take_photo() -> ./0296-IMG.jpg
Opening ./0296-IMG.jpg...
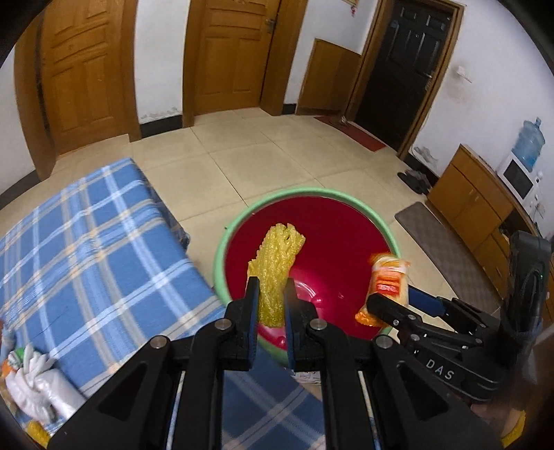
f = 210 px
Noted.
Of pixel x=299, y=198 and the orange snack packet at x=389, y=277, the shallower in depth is the orange snack packet at x=389, y=277.
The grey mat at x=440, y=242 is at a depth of one thousand one hundred thirty-nine millimetres.
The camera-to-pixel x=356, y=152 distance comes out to one thousand six hundred ninety-nine millimetres.
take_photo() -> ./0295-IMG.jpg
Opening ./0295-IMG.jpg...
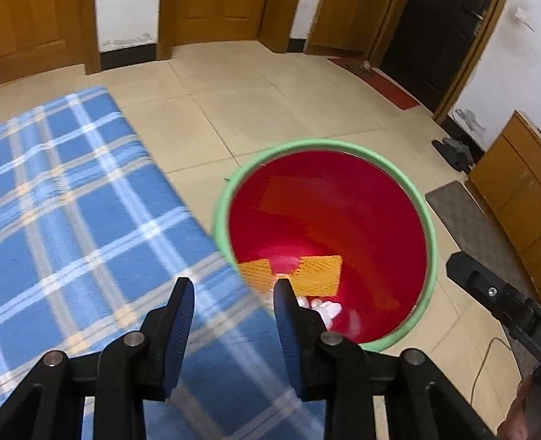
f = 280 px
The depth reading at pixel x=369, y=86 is one thousand eight hundred ninety-five millimetres.
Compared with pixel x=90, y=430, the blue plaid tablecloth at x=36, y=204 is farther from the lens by seventy millimetres.
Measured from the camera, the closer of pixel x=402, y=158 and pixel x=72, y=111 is pixel x=72, y=111.
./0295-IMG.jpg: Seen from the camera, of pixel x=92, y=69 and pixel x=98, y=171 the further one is pixel x=92, y=69.
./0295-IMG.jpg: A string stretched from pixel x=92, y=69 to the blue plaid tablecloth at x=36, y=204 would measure one thousand five hundred ninety-one millimetres.
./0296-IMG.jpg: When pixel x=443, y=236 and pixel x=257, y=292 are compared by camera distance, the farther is pixel x=443, y=236.
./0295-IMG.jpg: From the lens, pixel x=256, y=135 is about one thousand one hundred seventy-six millimetres away.
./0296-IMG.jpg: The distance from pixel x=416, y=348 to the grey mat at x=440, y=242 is one thousand four hundred eighty-nine millimetres.
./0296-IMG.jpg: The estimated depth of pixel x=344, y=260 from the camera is three hundred seventy-three millimetres.
